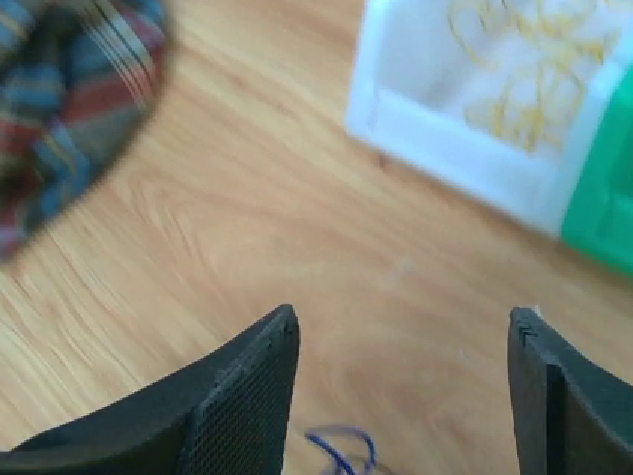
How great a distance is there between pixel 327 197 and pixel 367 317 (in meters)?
0.073

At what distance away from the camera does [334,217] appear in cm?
33.8

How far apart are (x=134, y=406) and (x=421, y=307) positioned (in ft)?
0.709

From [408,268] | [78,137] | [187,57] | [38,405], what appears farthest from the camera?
[187,57]

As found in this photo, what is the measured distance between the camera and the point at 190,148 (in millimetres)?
391

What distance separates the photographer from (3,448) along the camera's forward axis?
1.088ft

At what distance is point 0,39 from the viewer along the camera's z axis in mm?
361

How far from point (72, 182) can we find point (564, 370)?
34.6 centimetres

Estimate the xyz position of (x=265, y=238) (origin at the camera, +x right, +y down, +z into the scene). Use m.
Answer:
(-0.025, 0.000, 0.344)

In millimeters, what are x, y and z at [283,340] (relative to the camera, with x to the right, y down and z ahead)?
(-6, 21, 136)

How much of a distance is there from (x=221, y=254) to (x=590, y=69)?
0.218 metres

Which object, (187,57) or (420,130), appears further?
(187,57)

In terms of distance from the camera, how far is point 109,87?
0.393 m

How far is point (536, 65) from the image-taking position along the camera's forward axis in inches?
13.38

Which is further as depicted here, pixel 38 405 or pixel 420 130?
pixel 38 405

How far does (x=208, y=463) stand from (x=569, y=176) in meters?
0.205

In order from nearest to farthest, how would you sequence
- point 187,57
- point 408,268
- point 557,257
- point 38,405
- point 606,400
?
point 606,400, point 557,257, point 408,268, point 38,405, point 187,57

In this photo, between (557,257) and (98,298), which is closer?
(557,257)

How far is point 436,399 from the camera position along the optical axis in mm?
275

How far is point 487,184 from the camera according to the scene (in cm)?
28.0

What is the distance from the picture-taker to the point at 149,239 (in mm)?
366

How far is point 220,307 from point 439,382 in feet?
0.384

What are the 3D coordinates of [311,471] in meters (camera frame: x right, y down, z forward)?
(-0.001, 0.100, 0.279)
